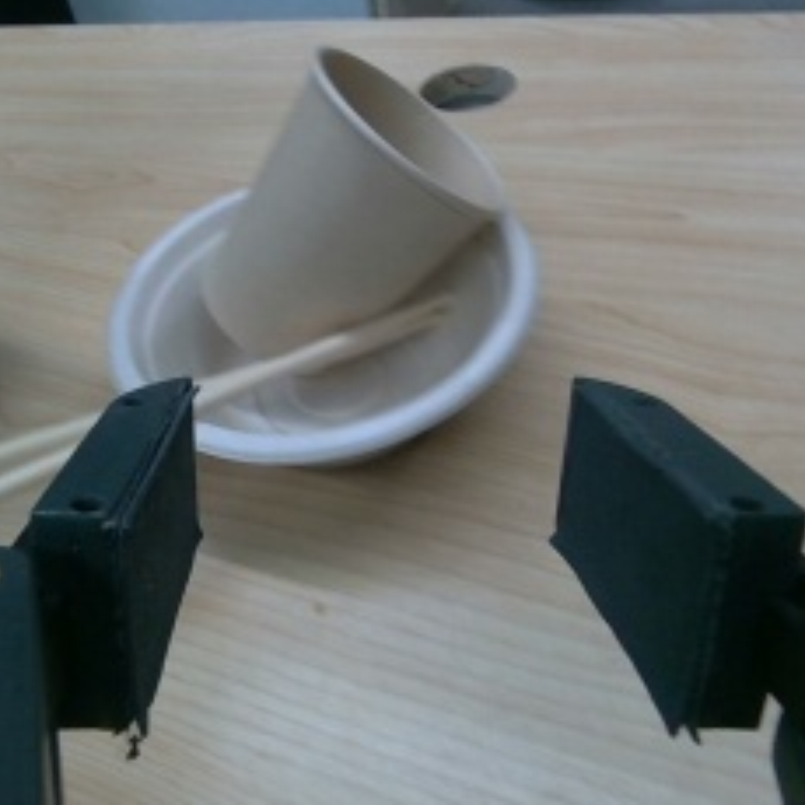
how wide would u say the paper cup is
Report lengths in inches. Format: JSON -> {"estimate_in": 2.4}
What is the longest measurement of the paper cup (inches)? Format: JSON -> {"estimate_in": 3.4}
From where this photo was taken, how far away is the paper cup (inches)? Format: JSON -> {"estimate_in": 8.4}
